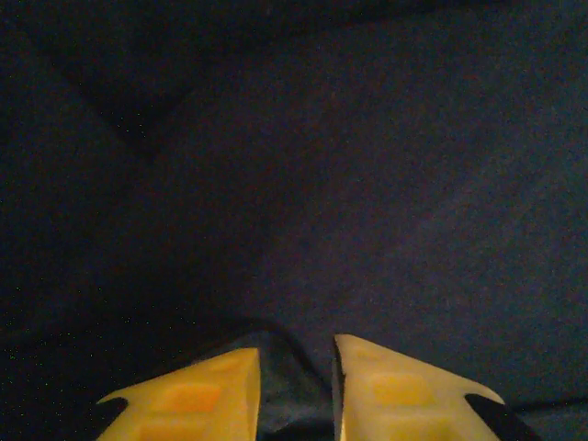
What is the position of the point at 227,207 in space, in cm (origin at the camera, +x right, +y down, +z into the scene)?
(-2.1, -0.5, 12.3)

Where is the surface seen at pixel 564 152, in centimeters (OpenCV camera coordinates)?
(12.6, -3.1, 16.4)

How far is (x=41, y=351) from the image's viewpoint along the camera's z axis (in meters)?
0.126

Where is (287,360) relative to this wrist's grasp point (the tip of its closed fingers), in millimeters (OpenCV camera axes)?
(-2, 30, 73)

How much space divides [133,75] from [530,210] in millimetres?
180

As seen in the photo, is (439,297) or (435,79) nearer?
(435,79)

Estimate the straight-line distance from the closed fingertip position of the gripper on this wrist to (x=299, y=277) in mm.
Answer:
54

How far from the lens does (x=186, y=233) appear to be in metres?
0.123

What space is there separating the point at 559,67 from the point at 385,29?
0.081 m

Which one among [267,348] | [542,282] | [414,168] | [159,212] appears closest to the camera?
[159,212]

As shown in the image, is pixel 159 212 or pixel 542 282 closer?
pixel 159 212

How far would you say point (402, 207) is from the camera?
14.7 cm

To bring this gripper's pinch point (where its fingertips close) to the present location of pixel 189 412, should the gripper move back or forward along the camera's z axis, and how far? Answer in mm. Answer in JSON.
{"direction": "back", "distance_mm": 32}

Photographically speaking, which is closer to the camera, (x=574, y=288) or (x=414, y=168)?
(x=414, y=168)

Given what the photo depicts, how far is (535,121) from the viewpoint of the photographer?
0.493 feet

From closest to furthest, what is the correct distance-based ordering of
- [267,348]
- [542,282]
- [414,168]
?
[414,168]
[267,348]
[542,282]

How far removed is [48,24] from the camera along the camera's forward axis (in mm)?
89

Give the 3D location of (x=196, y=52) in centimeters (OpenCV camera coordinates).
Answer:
(-2.7, -4.8, 10.2)

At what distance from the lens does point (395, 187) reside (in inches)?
5.56

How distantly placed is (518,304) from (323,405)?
4.88 inches

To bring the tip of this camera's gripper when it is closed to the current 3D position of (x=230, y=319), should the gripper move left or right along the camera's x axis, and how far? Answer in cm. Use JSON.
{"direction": "left", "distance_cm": 2.5}

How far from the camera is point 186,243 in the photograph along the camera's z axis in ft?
0.409

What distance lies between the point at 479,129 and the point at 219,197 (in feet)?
0.344

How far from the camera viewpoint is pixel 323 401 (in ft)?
0.618

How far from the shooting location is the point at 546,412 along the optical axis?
0.275m

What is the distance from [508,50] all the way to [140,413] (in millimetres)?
159

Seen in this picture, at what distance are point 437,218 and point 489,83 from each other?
0.056 m
